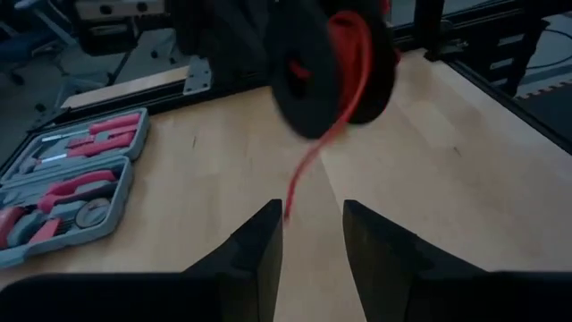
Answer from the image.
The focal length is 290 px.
I need to know whether the tool case at column 64, row 192 is less than 70 cm from the hand's fingertips. Yes or no? yes
